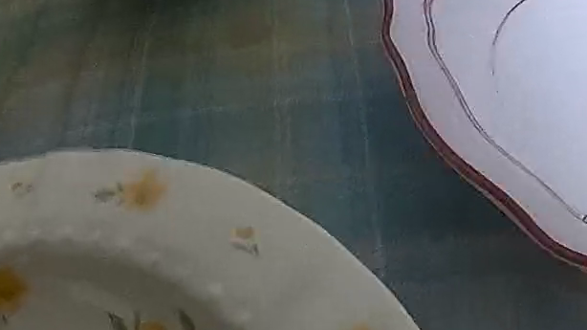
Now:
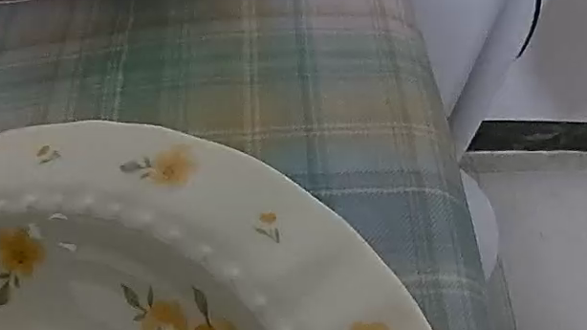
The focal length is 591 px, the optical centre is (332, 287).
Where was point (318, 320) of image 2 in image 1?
moved
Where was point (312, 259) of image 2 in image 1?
moved
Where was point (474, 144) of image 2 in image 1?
out of view
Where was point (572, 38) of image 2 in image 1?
out of view
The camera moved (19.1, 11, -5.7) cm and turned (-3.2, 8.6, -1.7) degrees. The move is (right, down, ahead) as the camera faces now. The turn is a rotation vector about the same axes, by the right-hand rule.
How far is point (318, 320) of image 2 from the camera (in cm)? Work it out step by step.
Same point in image 1: it moved, so can't triangulate
Depth by eye ≈ 10.9 cm
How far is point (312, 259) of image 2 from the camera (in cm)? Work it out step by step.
Same point in image 1: it moved, so can't triangulate
Depth by eye ≈ 11.4 cm
